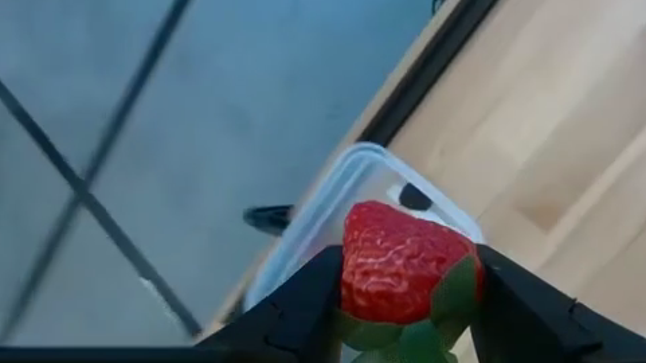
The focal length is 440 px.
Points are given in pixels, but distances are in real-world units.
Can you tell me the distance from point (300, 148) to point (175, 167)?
1.752 feet

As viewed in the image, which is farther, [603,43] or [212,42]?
[212,42]

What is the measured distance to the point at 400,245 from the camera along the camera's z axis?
0.296ft

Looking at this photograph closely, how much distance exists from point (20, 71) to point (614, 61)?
7.976 ft

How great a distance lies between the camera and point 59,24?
6.515 ft

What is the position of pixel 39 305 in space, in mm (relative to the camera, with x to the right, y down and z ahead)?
(-1238, 548, 2019)

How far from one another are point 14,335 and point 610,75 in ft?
8.34

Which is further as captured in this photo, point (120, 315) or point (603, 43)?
point (120, 315)

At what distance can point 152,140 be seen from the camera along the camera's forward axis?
1.70 m

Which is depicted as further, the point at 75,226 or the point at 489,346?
the point at 75,226

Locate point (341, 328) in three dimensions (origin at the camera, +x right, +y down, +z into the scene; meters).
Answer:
(0.004, 0.030, 0.088)

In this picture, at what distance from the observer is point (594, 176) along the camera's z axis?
12.09 inches

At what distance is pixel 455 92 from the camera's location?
0.36 metres

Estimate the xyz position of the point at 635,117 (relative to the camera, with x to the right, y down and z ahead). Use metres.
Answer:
(0.228, -0.047, 0.295)

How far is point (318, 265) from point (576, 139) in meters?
0.30

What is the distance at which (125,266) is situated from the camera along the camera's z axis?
176.3 cm

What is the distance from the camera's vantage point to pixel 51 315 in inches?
77.77

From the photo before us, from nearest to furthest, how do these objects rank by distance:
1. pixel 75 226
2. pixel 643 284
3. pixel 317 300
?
pixel 317 300
pixel 643 284
pixel 75 226

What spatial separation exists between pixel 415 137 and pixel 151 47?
5.266ft

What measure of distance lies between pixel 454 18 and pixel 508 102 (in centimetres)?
8.4

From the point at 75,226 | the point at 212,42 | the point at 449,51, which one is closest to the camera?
the point at 449,51

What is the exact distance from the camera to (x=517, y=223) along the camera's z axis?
0.33 m

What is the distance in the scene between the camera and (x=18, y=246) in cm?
210.6
